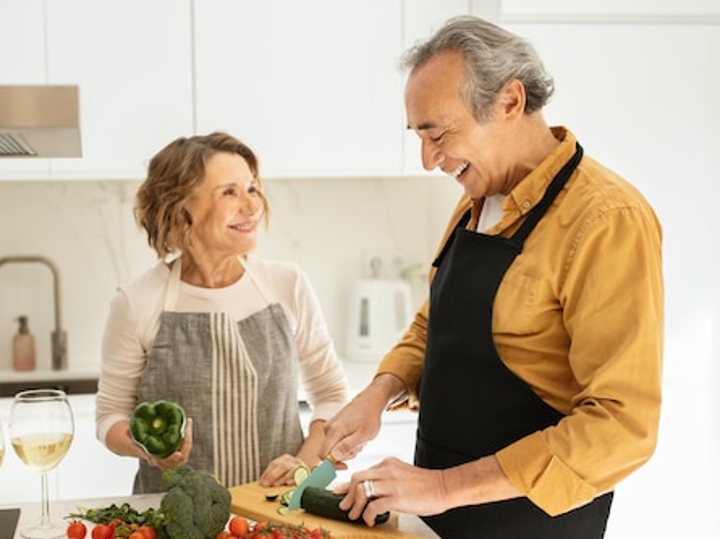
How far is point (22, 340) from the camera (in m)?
3.754
